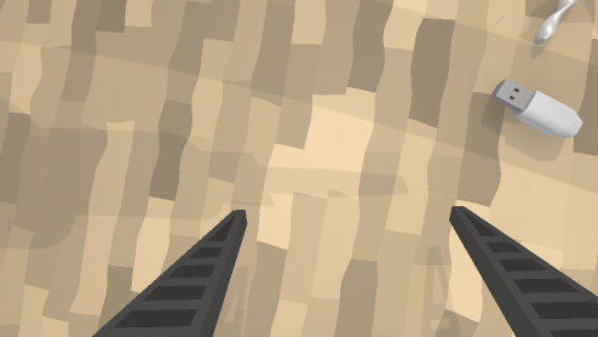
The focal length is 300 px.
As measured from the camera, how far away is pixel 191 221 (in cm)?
14.8

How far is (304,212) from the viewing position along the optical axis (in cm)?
13.8

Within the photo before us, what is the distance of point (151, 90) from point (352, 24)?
10.1 cm

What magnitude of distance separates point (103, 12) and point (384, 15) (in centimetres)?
13.8

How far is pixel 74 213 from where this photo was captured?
0.523 feet

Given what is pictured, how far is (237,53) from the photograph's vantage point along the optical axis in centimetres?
14.3

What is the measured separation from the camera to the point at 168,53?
0.490 ft

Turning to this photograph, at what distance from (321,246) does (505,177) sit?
8.4 cm

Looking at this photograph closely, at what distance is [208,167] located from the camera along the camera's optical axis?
0.146 meters

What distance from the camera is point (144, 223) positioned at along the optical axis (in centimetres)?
15.3

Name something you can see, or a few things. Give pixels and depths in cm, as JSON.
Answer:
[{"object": "plug", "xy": [538, 109], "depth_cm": 10.9}]

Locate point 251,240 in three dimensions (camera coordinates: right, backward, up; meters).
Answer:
(-0.021, -0.143, -0.033)

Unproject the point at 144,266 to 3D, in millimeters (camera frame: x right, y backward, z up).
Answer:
(-72, -153, -46)

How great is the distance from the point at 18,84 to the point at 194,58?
95 mm

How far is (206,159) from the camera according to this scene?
14.6 centimetres
